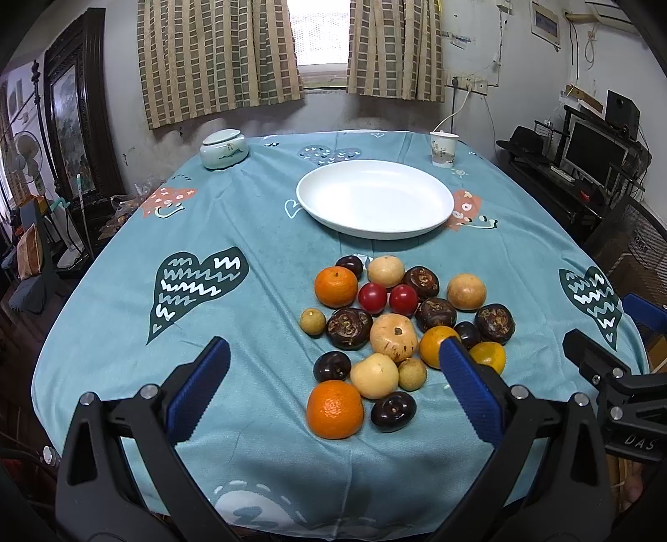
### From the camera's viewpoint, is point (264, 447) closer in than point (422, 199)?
yes

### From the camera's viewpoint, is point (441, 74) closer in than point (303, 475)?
no

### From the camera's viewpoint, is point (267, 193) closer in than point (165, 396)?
no

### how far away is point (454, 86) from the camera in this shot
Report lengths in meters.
approximately 0.978 m

